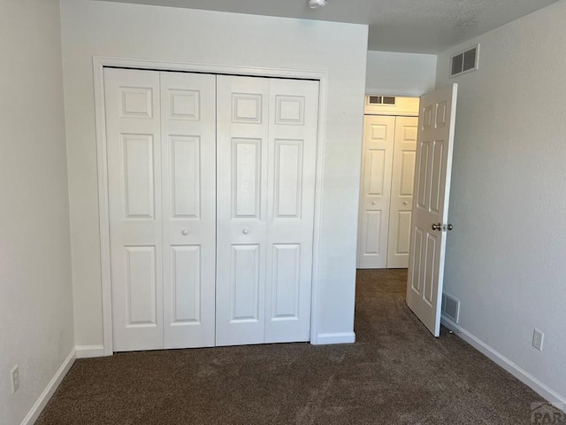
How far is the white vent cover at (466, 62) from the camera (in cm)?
310.5
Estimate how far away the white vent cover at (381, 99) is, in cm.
479.3
